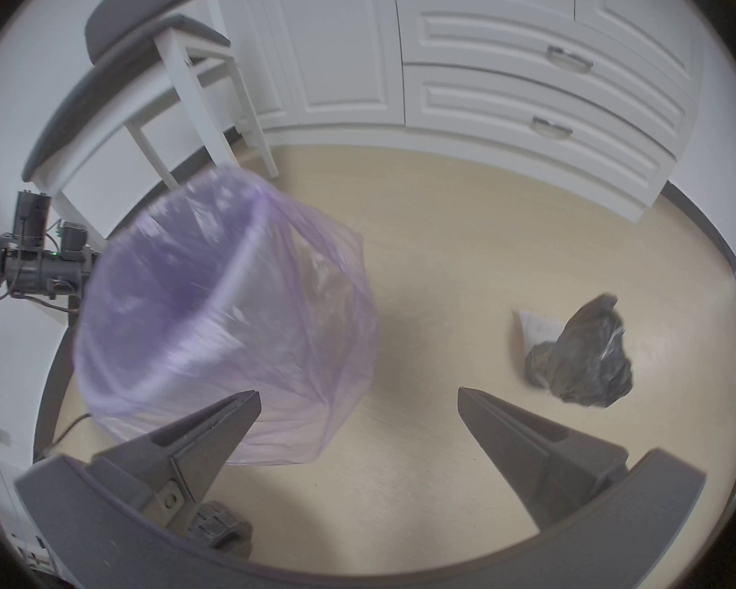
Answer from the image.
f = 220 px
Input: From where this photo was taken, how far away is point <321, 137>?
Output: About 679 mm.
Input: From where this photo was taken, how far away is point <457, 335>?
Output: About 312 mm.
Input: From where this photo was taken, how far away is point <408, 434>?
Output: About 253 mm.
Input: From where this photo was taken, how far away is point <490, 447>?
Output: About 66 mm.
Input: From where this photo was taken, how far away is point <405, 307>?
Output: About 345 mm.
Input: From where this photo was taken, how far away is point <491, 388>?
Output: About 268 mm.
